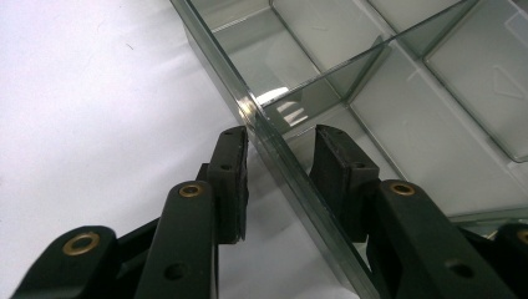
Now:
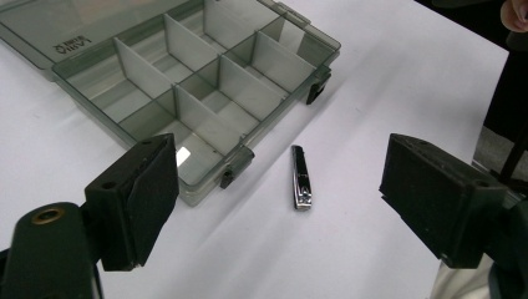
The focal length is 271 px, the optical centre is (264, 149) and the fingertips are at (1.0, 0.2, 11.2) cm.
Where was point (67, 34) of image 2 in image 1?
out of view
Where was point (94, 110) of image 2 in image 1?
[213, 52]
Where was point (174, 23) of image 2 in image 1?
out of view
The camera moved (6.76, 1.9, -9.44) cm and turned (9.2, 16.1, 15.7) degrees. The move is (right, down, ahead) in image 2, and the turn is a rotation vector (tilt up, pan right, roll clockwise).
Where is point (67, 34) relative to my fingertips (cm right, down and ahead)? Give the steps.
Same point in image 1: out of view, so can't triangulate
Estimated depth ≈ 22.7 cm
Right of the camera ≈ -16.6 cm
Down from the camera ≈ -9.8 cm
Offset = (right, down, depth) - fingertips = (-16.6, -9.8, 22.7) - (1.0, 0.2, 11.2) = (-17.6, -10.0, 11.5) cm
Between the fingers? no
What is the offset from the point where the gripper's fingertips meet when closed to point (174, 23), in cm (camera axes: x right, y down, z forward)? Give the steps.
Same point in image 1: out of view, so can't triangulate
Estimated depth ≈ 22.1 cm
Right of the camera = (x - centre x) × depth / focal length = (174 - 264) × 22.1 / 271 = -7.3 cm
Down from the camera = (y - centre y) × depth / focal length = (23 - 149) × 22.1 / 271 = -10.3 cm
Offset = (right, down, depth) - fingertips = (-7.3, -10.3, 22.1) - (1.0, 0.2, 11.2) = (-8.3, -10.5, 10.9) cm
Between the fingers? no
